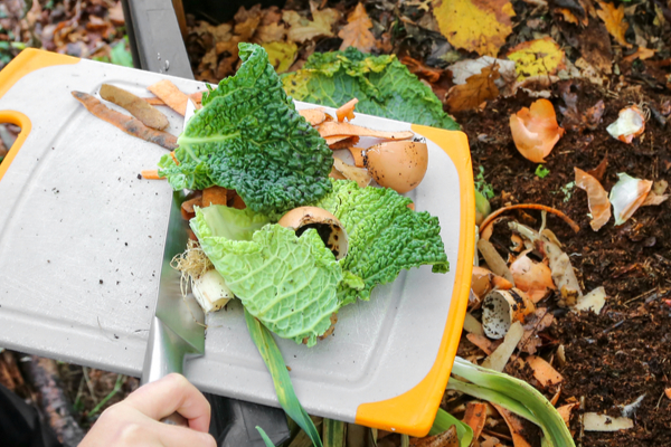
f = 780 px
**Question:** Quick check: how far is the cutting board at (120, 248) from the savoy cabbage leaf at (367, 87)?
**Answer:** around 0.242 meters

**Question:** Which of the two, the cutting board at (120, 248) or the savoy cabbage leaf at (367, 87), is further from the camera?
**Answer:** the savoy cabbage leaf

